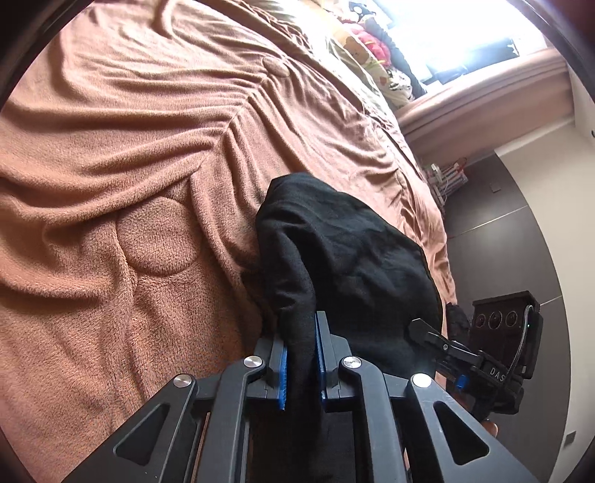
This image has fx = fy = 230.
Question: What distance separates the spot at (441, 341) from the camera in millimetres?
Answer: 160 mm

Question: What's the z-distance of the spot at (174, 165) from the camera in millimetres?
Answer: 123 mm

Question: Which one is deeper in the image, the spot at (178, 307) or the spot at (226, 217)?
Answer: The spot at (226, 217)

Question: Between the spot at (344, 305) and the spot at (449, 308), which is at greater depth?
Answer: The spot at (449, 308)

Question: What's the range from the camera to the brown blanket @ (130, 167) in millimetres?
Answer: 103 mm

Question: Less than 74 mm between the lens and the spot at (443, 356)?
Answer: No

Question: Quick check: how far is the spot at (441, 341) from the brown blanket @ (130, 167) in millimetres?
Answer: 263 mm

